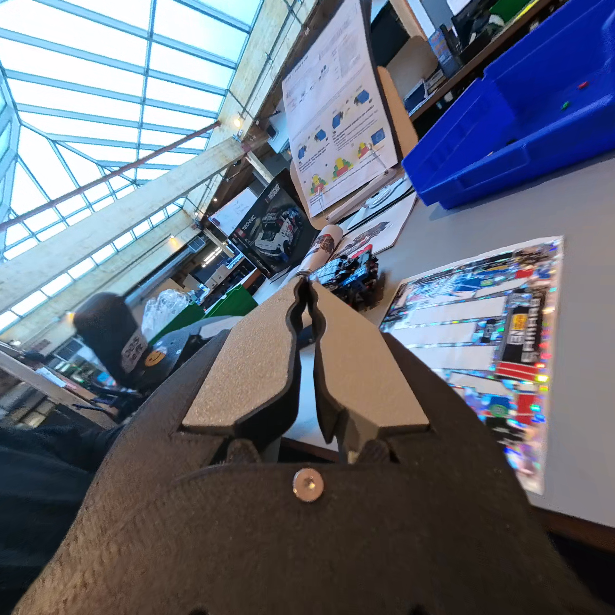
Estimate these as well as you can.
Q: farther from camera: pixel x=68, y=410 or pixel x=340, y=71?
A: Pixel x=68, y=410
Q: Find the depth of pixel x=447, y=278. (in centimeters)
A: Around 28.0 centimeters
Q: Tell me the distance from the viewpoint to pixel x=490, y=137. (in centimeters)
A: Around 44.5 centimeters
Q: Between pixel x=612, y=269 and pixel x=402, y=88, which is further from where the shot was taken?
A: Pixel x=402, y=88
Q: Could you check if pixel x=414, y=304 is closer to the camera than 20 centimeters?
A: Nope
